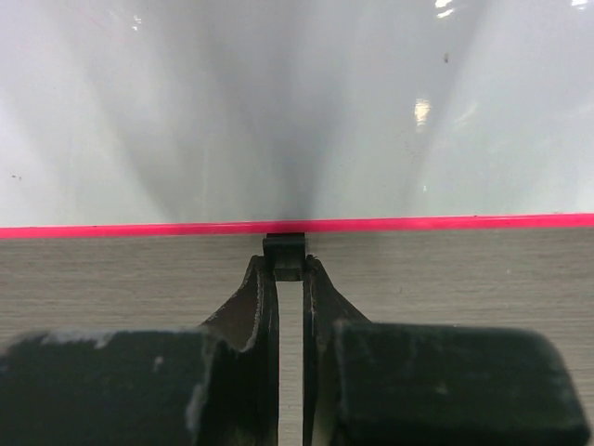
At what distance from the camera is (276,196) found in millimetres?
147

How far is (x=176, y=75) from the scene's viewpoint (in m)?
0.131

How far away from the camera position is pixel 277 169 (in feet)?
0.467

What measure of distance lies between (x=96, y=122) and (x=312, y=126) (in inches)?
3.25

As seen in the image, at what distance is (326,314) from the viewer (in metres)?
0.085

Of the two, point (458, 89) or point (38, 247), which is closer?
point (458, 89)

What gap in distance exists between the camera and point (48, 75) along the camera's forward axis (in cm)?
13.3

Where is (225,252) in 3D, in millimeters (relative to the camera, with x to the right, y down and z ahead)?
(-32, 12, 161)

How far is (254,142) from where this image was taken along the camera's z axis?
13.9 cm

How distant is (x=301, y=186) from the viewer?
0.145 m

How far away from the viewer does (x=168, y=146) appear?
0.141 m

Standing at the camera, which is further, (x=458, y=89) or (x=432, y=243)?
(x=432, y=243)

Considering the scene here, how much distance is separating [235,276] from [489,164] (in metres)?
0.115

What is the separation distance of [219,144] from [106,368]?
0.118 metres

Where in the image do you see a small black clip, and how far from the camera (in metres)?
(284, 253), 0.134 metres

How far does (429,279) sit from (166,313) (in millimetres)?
125

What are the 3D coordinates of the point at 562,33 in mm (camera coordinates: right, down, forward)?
(88, -63, 120)
